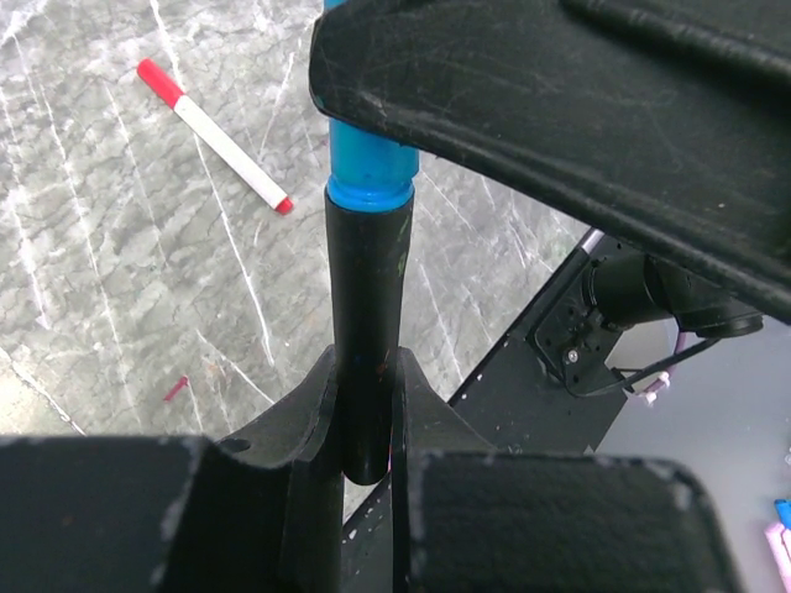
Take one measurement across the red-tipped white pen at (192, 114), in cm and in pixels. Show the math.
Physical size: about 12.3 cm
Opposite edges: (140, 63), (288, 210)
Size in the image = sqrt((288 - 140)^2 + (210 - 63)^2) = 209 px
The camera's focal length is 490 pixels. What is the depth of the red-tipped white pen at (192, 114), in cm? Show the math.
Distance from the camera = focal length * physical size / size in the image = 490 * 12.3 / 209 = 28.8 cm
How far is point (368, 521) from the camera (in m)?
0.30
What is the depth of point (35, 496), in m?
0.03
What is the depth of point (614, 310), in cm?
40.5
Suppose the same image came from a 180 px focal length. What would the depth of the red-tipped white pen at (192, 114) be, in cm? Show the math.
Distance from the camera = focal length * physical size / size in the image = 180 * 12.3 / 209 = 10.6 cm
